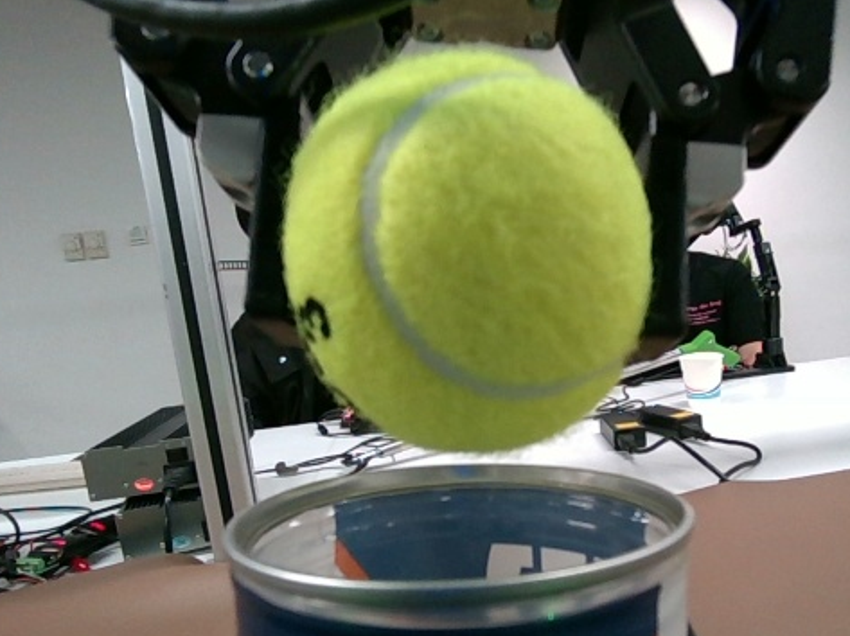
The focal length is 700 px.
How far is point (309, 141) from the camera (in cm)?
11.9
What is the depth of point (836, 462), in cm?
78.8
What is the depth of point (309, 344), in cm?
12.2
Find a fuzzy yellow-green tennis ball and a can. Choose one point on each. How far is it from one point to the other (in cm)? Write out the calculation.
Fuzzy yellow-green tennis ball: at (469, 220), depth ~ 10.8 cm
Can: at (460, 633), depth ~ 9.0 cm
Offset in the image plane ~ 5.8 cm
Depth offset = 10.8 - 9.0 = 1.8 cm
Straight-line distance = sqrt(offset in the image plane**2 + depth offset**2) = sqrt(5.8**2 + 1.8**2) = 6.1 cm
